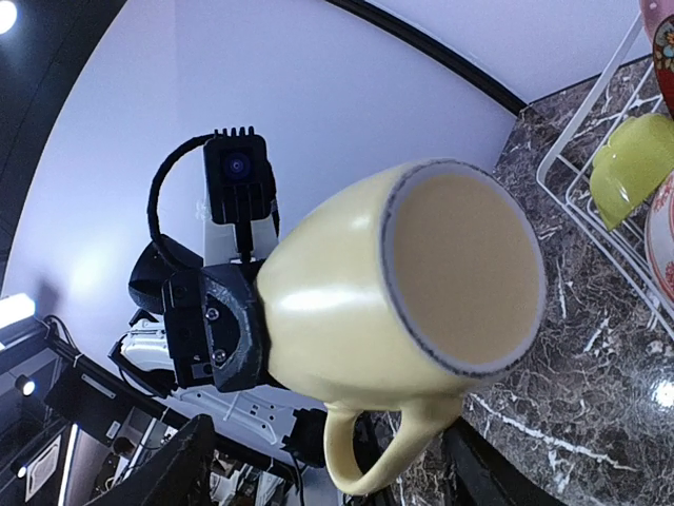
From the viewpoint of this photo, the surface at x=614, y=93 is 14.3 inches away.
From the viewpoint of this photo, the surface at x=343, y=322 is 3.4 inches away.
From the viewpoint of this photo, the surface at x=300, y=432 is 20.1 inches away.
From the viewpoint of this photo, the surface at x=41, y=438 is 111.2 inches away.
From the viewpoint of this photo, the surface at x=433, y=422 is 3.4 inches away.
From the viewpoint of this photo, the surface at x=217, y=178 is 7.6 inches away.
